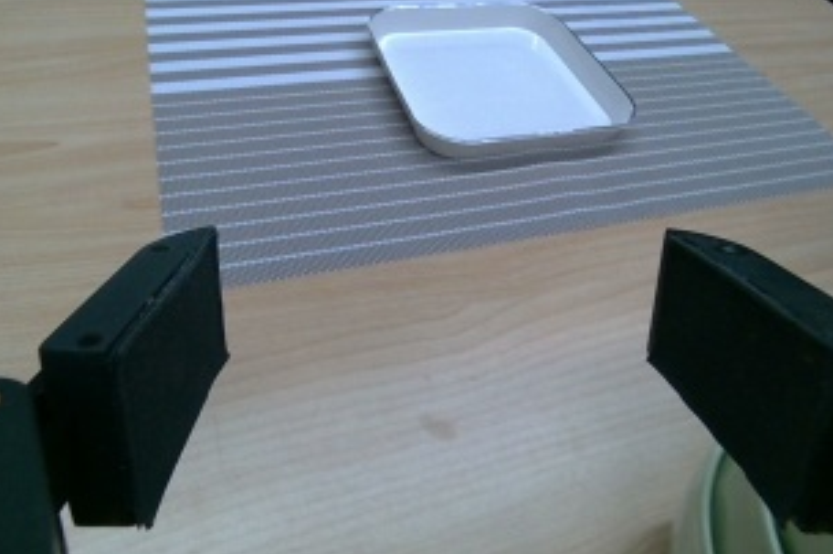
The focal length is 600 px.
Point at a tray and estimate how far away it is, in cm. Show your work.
Pixel: (505, 89)
Edge pixels: (392, 82), (608, 75)
Apparent size = sqrt((608 - 392)^2 + (82 - 75)^2) = 216 px
Physical size ≈ 14.7 cm
Distance from the camera = focal length * physical size / apparent size = 600 * 14.7 / 216 = 40.8 cm
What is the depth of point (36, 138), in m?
0.322
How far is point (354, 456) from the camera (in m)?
0.232
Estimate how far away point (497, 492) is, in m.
0.228
